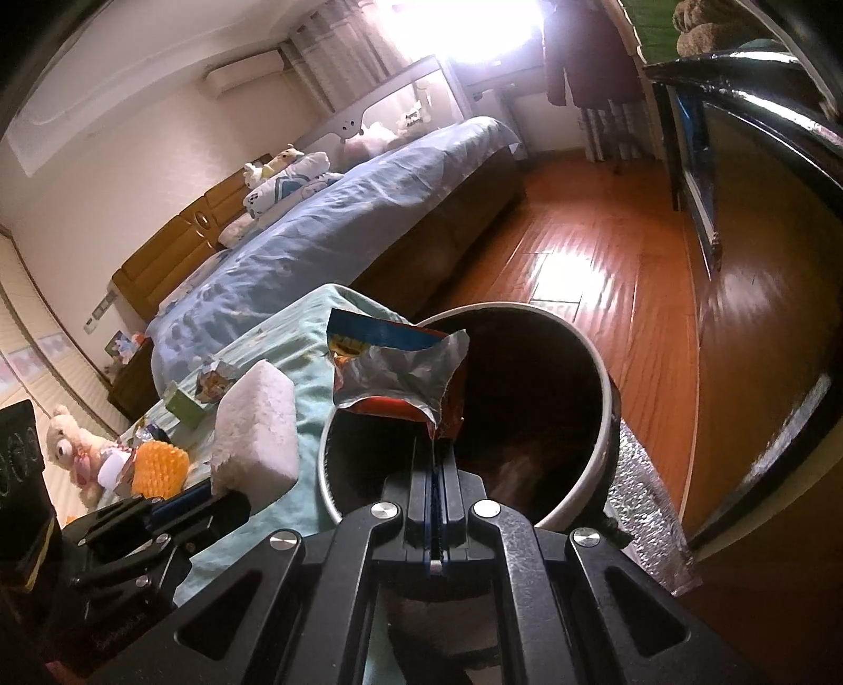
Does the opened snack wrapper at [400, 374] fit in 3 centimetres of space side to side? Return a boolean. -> False
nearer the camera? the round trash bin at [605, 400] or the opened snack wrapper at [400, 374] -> The opened snack wrapper
